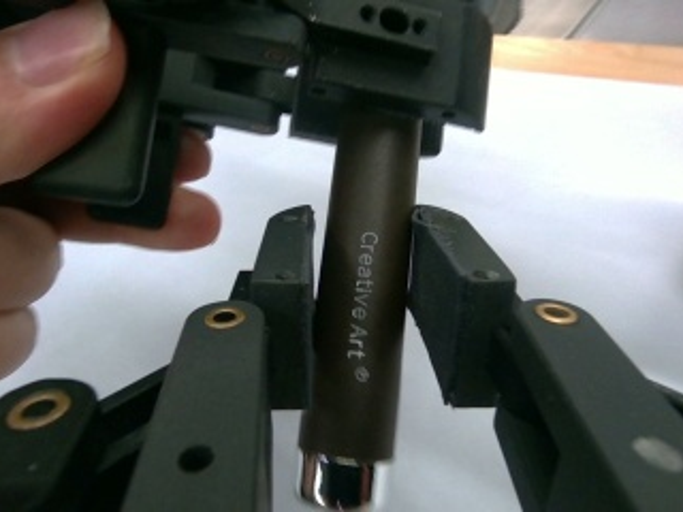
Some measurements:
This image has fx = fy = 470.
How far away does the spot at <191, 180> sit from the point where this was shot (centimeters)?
13.1 cm
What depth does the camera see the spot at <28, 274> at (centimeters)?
9.0 cm
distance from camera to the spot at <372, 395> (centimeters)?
8.0 cm
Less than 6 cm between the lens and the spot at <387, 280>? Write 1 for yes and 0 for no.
0
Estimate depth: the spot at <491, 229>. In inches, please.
8.9 in
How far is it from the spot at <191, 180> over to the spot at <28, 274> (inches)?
2.0 in
